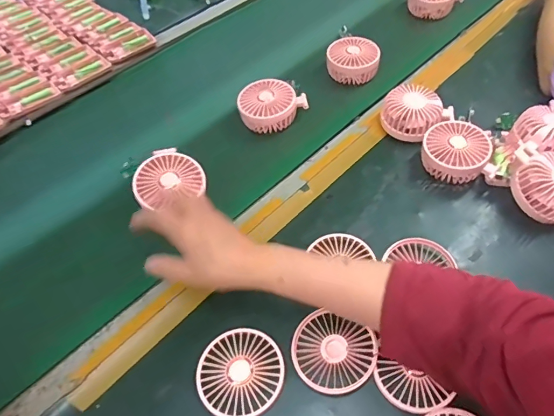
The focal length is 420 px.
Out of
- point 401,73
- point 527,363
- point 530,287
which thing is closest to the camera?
point 527,363

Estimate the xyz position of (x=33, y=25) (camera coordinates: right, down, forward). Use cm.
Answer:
(-47.4, -35.7, 85.5)

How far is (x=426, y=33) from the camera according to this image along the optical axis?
76.5 cm

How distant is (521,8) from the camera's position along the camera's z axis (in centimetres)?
78.0

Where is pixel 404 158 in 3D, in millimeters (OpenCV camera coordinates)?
(183, -71, 581)

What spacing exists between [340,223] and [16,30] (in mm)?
756

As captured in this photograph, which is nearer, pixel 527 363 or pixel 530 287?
pixel 527 363

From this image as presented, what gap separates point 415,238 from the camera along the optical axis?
0.494 metres

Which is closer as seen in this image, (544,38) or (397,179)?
(397,179)

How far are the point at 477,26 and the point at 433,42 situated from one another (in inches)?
3.53

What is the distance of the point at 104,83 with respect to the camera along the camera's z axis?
0.750 meters

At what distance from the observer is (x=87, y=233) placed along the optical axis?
0.614 metres

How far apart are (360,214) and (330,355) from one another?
0.184 meters

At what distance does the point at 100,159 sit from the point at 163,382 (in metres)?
0.395

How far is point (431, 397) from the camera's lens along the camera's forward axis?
0.399 meters

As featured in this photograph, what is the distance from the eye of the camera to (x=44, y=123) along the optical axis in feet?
2.314

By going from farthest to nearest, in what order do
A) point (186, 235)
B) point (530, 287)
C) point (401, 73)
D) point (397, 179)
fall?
point (401, 73), point (397, 179), point (530, 287), point (186, 235)

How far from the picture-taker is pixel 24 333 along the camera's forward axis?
513mm

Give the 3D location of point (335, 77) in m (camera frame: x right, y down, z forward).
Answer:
(0.100, -0.220, 0.695)

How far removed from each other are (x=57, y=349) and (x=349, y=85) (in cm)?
56.8

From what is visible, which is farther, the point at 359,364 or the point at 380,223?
the point at 380,223

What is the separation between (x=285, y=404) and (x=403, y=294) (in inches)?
6.50

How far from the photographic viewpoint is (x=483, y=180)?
1.770 feet
